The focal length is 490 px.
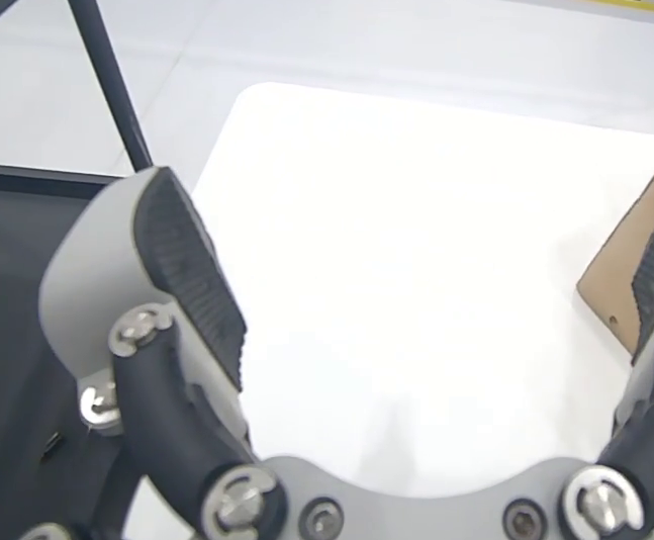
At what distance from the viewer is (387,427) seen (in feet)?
1.006

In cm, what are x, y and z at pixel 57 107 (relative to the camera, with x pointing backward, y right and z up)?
(-140.9, -74.6, 44.7)

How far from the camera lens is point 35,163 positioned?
129.7 cm

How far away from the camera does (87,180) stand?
708 millimetres

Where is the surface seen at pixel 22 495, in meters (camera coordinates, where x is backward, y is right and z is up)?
(-0.533, -0.281, -0.207)

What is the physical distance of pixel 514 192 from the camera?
0.401m

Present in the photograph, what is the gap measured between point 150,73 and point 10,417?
3.977 ft

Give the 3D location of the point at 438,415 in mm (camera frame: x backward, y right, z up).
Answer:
(-309, 69, -90)

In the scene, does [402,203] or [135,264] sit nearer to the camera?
[135,264]

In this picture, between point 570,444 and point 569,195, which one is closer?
point 570,444

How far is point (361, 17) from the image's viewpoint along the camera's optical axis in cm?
172.0

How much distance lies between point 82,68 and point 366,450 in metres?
1.587

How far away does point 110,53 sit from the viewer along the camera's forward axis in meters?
0.539

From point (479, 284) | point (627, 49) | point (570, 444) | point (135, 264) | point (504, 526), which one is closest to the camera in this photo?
point (504, 526)

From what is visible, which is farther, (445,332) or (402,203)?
(402,203)

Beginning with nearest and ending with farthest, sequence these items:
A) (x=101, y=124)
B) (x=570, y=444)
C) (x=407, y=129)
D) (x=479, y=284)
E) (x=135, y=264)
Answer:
(x=135, y=264) → (x=570, y=444) → (x=479, y=284) → (x=407, y=129) → (x=101, y=124)

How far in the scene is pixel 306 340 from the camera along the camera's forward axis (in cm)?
33.7

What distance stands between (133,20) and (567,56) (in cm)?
158.1

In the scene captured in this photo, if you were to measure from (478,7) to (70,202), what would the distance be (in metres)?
1.752

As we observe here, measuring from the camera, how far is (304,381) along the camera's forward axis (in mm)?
323

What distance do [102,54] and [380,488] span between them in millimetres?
511

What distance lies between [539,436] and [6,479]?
50.0 centimetres

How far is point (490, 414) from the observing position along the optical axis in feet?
1.009
